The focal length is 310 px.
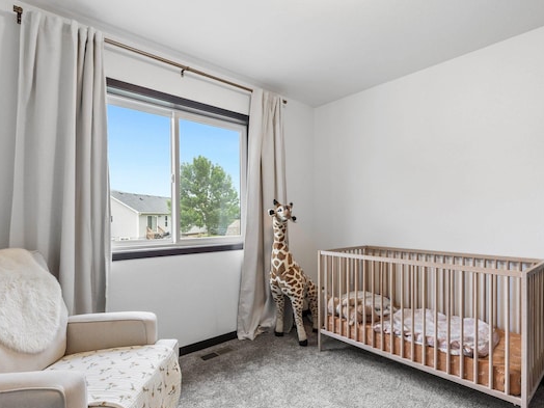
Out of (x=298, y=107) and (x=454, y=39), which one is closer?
(x=454, y=39)

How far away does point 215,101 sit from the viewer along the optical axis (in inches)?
109

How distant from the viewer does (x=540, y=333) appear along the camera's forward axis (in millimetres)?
1842

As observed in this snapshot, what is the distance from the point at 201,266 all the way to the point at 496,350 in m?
2.09

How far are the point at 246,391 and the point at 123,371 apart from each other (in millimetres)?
895

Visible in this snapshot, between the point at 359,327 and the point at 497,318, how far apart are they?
0.96m

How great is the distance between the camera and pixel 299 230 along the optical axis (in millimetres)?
3451

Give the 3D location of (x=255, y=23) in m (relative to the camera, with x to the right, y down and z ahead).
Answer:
(-0.11, -1.18, 2.06)

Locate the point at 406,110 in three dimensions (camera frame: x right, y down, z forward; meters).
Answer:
(1.20, -0.83, 2.81)

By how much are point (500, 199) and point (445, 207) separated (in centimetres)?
38

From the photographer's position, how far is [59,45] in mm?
1877

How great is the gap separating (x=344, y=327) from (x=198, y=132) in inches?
79.6

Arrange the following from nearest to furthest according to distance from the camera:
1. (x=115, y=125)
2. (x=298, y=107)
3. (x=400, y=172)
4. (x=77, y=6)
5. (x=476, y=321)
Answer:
(x=476, y=321), (x=77, y=6), (x=115, y=125), (x=400, y=172), (x=298, y=107)

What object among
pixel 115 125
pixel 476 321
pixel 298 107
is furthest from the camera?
pixel 298 107

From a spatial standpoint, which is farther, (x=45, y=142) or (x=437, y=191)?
(x=437, y=191)

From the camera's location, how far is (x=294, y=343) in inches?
106

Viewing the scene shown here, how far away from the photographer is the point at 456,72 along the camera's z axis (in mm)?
2495

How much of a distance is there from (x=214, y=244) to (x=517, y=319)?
2.28 meters

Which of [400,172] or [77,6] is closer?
[77,6]

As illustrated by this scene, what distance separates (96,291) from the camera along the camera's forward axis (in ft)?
6.54

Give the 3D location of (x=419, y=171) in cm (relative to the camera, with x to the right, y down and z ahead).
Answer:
(128, -28, 273)

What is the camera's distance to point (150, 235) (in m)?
2.48

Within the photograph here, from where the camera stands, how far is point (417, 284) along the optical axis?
2.66 m
